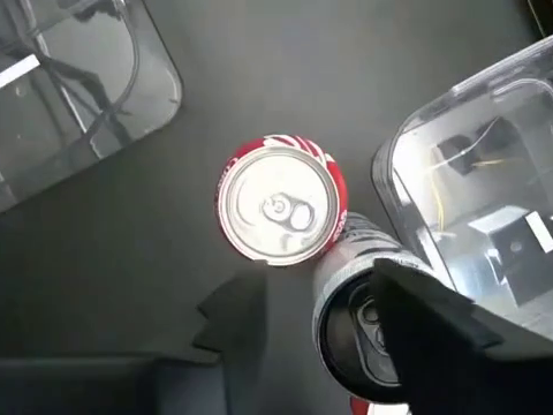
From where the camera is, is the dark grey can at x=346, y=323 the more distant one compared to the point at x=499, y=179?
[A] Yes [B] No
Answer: [B]
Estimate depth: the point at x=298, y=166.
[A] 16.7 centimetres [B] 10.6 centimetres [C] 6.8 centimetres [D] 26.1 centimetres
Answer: [A]
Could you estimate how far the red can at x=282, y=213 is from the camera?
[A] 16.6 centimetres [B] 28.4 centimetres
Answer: [A]
